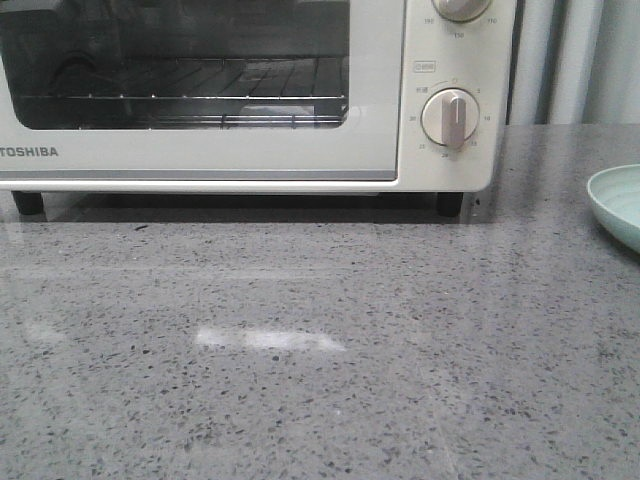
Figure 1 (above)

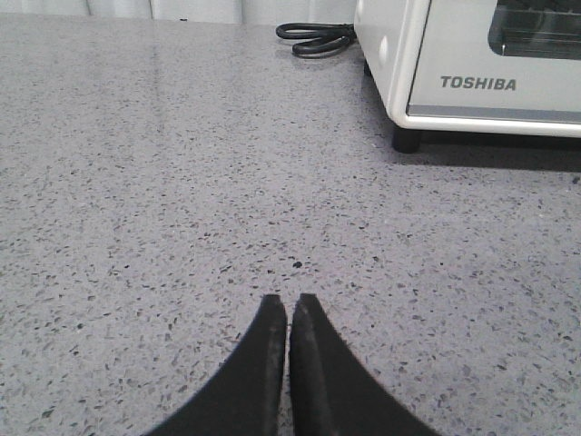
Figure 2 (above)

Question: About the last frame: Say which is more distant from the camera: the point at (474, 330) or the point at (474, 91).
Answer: The point at (474, 91).

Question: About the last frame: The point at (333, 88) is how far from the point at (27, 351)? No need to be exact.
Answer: 294 mm.

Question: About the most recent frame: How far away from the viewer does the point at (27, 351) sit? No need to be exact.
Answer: 158 mm.

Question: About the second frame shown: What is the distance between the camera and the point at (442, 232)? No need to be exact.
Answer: 217 mm.

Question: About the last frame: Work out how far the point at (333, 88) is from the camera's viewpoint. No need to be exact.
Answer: 378 mm.

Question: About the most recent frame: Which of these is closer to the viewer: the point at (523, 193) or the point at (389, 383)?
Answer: The point at (389, 383).

